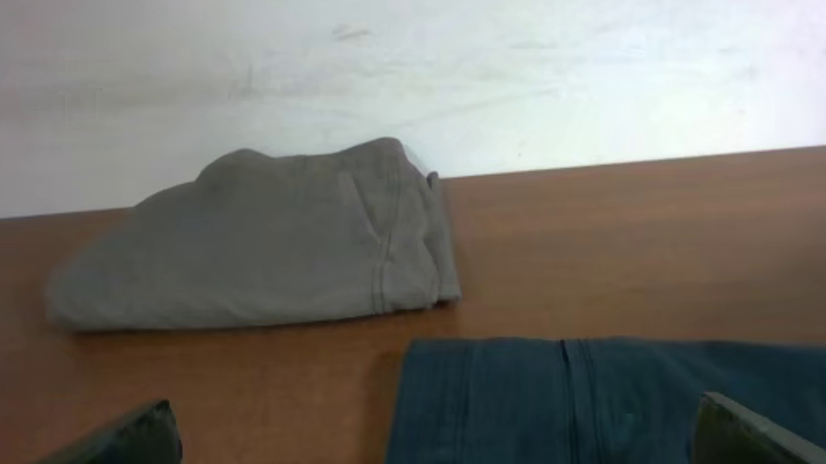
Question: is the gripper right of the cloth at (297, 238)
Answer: Yes

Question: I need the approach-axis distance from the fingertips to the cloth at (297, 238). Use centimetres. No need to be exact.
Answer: 34

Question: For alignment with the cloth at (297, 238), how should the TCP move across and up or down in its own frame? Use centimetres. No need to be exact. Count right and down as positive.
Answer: -12, 13

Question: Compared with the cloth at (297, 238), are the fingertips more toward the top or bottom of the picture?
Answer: Bottom

